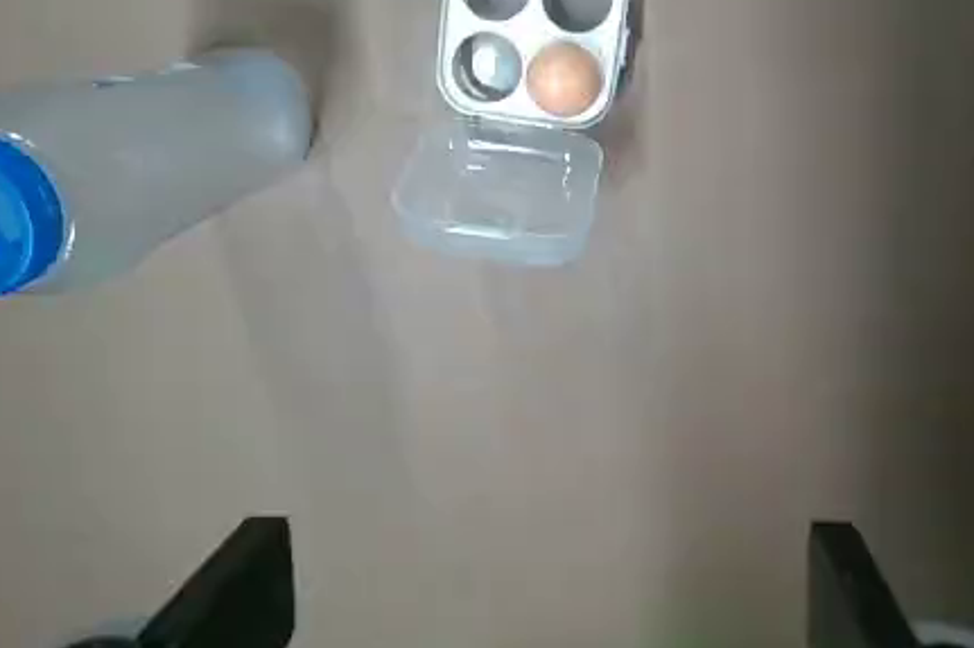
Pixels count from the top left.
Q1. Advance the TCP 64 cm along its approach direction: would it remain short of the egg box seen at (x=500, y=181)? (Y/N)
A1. N

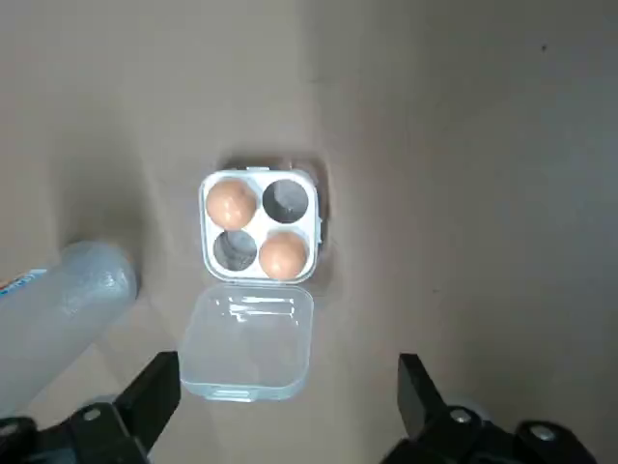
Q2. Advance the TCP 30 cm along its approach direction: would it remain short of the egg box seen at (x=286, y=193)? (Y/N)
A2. N

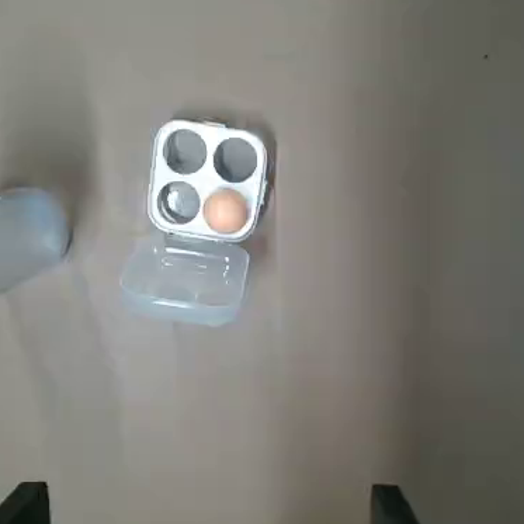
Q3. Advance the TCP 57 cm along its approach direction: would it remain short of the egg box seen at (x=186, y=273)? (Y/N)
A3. N

